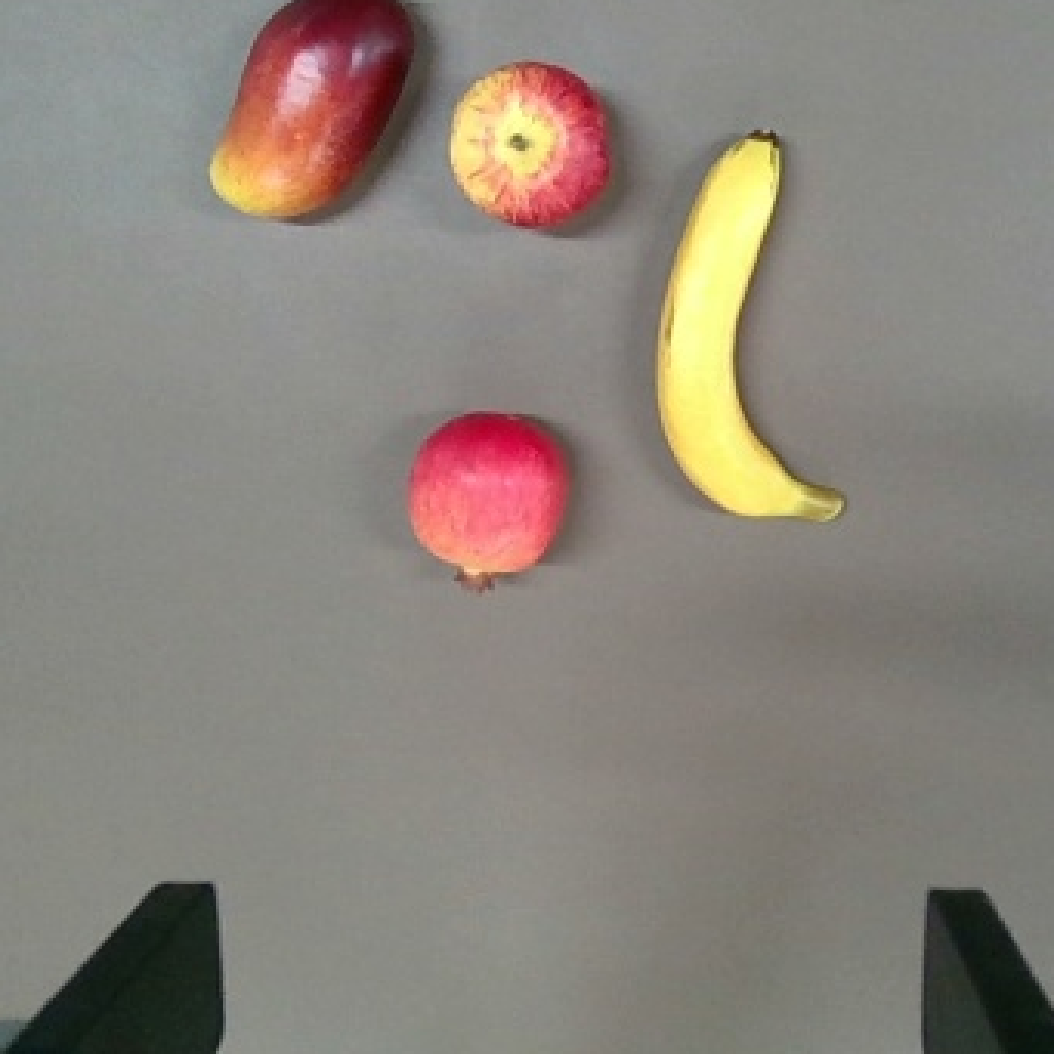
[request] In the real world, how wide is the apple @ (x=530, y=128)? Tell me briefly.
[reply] Something like 6.9 cm.
